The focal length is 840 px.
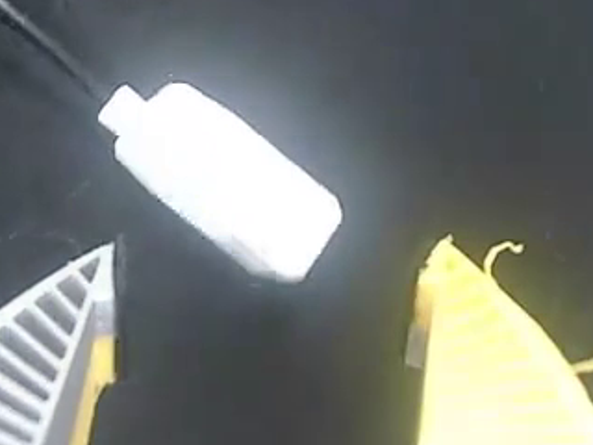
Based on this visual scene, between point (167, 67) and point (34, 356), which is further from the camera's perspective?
point (167, 67)

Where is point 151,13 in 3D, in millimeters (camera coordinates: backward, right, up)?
(-195, -34, 50)

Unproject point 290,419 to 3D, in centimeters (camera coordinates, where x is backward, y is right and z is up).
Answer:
(-20.4, -0.2, -4.6)

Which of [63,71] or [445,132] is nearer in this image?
[63,71]

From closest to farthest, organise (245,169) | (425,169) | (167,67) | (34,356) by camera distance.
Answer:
(34,356)
(245,169)
(167,67)
(425,169)

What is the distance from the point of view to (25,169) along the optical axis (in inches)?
7.19

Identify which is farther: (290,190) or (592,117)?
(592,117)

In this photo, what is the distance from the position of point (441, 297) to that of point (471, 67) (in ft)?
0.403

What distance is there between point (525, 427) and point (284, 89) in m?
0.128

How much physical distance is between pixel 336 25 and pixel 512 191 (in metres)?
0.064

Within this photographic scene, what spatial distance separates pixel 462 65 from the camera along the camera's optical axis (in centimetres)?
22.6

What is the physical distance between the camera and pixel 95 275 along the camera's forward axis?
0.119 meters

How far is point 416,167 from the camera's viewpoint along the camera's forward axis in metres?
0.219

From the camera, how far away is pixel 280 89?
20.7cm

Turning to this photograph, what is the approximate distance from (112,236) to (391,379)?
0.078 metres

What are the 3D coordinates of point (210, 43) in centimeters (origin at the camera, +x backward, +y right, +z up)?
(-20.0, -2.1, 4.3)

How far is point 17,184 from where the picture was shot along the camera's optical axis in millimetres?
182

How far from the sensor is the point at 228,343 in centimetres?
19.9

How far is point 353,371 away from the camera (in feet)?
0.691

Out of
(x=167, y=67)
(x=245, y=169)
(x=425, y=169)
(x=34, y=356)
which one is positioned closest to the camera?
(x=34, y=356)

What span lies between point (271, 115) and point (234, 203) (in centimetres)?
3.9

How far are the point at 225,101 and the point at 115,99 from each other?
1.25 inches

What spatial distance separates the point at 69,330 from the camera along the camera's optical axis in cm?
10.8
